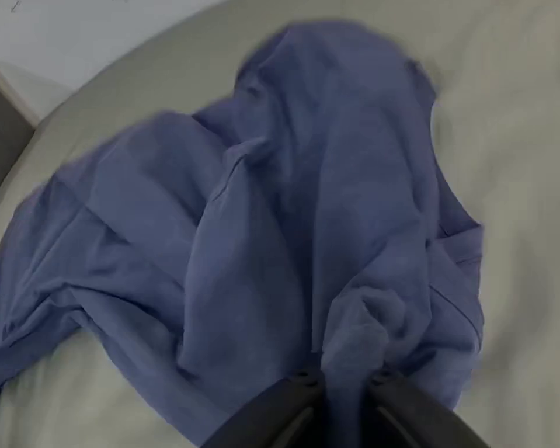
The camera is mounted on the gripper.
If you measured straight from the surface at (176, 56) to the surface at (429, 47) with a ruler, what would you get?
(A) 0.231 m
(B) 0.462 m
(B)
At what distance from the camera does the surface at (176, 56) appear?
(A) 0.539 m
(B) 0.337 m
(A)
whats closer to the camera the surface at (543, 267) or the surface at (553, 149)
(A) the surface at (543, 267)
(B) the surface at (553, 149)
(A)
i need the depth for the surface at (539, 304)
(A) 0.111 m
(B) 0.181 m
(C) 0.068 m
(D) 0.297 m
(A)
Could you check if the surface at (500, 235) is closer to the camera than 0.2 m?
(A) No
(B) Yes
(B)
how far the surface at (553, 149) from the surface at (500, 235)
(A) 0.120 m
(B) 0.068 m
(B)
